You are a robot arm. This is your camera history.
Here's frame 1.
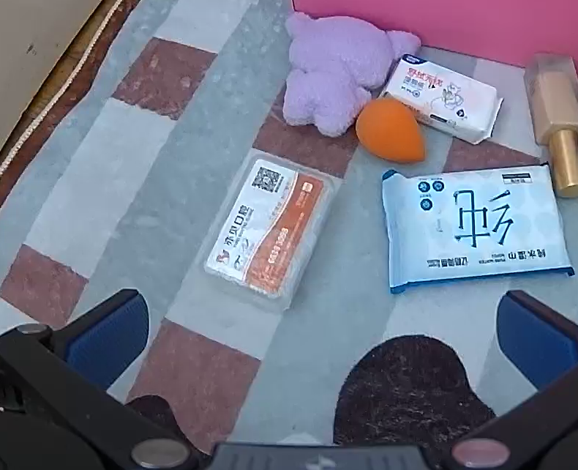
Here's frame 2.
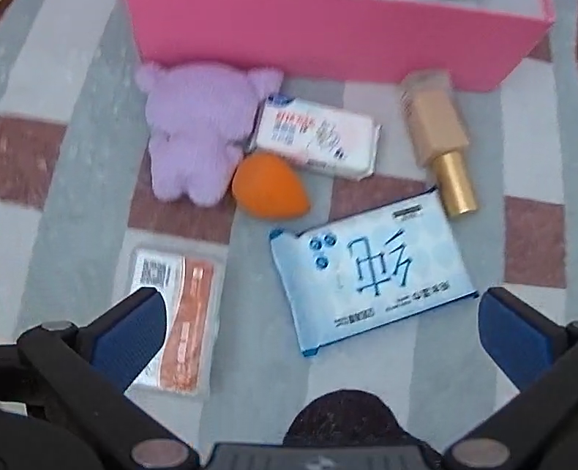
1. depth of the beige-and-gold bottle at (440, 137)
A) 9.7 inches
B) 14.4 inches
B) 14.4 inches
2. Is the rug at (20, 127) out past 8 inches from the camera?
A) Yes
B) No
A) Yes
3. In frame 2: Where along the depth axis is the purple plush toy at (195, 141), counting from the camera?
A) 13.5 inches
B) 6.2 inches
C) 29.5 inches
A) 13.5 inches
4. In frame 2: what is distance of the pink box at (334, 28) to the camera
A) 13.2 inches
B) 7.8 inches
A) 13.2 inches
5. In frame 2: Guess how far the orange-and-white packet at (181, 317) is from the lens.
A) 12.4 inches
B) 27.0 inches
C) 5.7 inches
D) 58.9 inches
A) 12.4 inches
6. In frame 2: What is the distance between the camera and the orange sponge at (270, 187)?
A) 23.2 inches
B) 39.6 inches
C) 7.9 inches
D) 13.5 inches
D) 13.5 inches
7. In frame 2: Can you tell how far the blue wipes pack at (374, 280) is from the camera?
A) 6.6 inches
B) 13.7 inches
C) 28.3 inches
B) 13.7 inches
